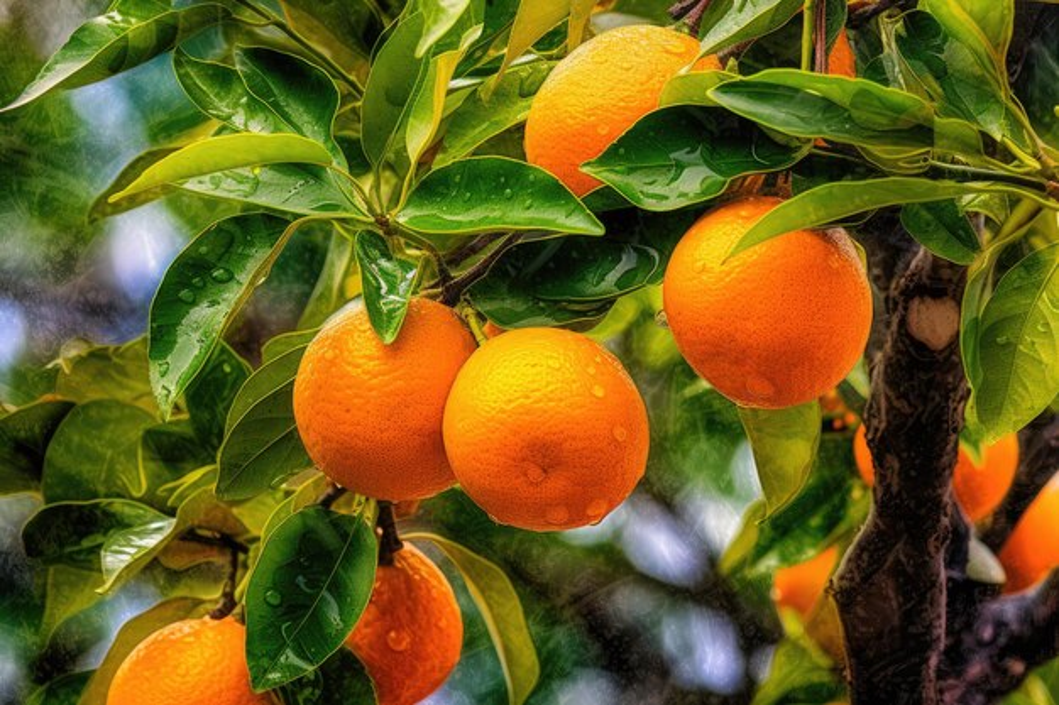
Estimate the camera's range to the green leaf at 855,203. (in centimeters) 72.6 centimeters
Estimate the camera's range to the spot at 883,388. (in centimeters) 99.6 centimeters
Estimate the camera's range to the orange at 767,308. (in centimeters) 74.9 centimeters
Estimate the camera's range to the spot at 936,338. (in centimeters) 96.2 centimeters
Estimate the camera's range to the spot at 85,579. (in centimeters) 104.7 centimeters
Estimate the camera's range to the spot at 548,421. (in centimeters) 77.1 centimeters
